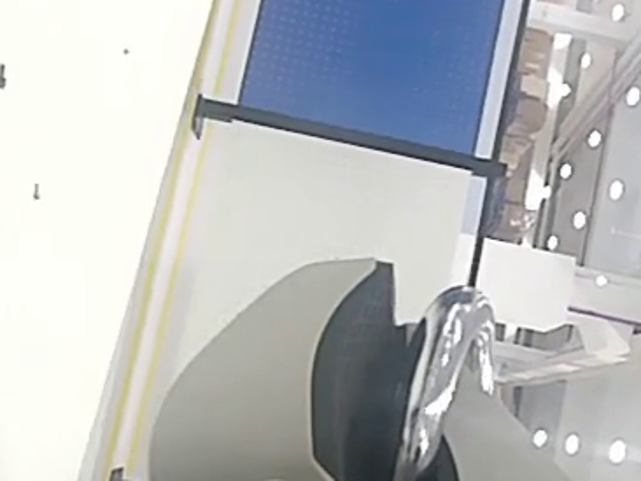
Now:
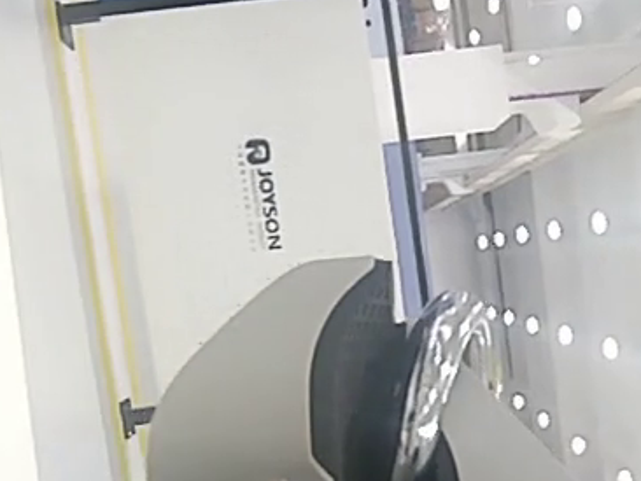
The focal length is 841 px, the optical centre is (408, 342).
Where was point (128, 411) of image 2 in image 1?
out of view
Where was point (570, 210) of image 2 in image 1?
[593, 431]
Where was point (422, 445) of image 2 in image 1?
moved
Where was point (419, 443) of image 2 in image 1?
moved
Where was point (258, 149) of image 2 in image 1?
hidden
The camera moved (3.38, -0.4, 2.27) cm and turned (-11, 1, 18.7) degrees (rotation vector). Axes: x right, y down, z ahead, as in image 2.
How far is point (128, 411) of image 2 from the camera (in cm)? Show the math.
In image 1: out of view, so can't triangulate
Estimated depth: about 299.9 cm
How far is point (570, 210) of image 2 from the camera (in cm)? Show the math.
In image 1: (593, 431)
Lens distortion: small
Without the rotation = (593, 431) rotated by (11, -1, -18.7) degrees = (571, 210)
Disparity in x = 571 - 570 = 1 px, too small to triangulate
Estimated depth: about 693.3 cm
